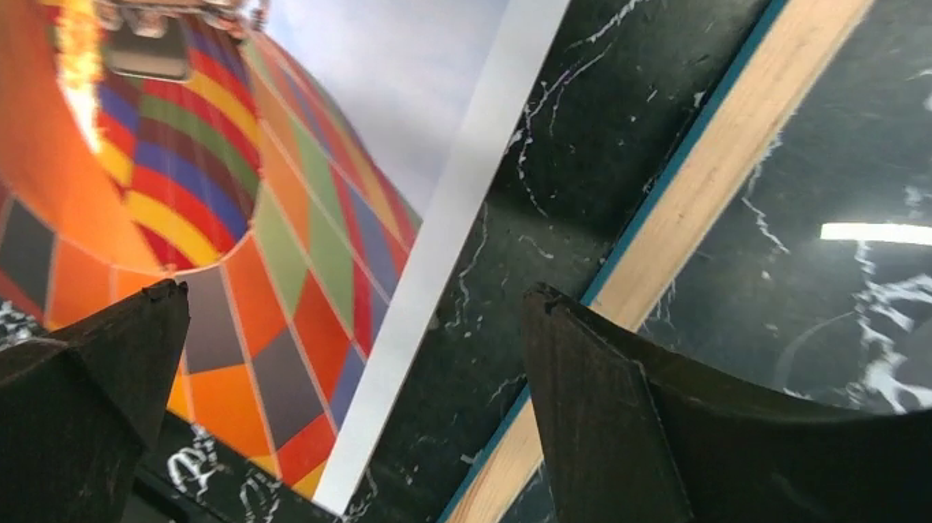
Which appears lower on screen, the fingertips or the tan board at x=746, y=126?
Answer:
the fingertips
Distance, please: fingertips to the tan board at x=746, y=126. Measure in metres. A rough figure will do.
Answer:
0.12
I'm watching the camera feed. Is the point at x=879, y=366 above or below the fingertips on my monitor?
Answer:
below
